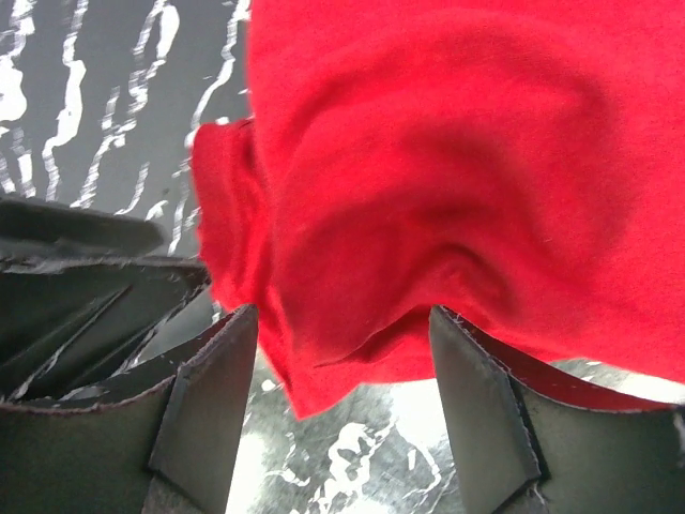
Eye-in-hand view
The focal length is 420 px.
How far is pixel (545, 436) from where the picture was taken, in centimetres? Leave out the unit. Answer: 6.4
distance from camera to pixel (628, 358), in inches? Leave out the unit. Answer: 5.3
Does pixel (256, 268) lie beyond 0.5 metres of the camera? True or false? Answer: False
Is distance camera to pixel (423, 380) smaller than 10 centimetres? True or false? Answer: False
